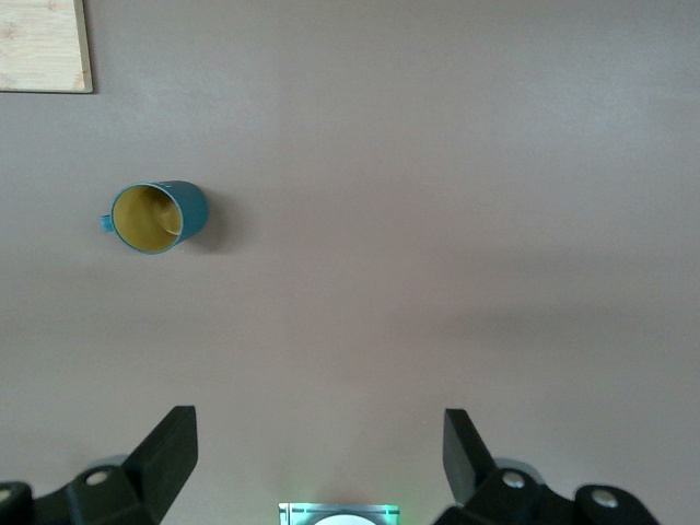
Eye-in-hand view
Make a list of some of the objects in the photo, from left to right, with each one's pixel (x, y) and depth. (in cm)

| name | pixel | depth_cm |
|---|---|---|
| light wooden board | [44, 43] | 50.5 |
| blue mug | [150, 218] | 55.1 |

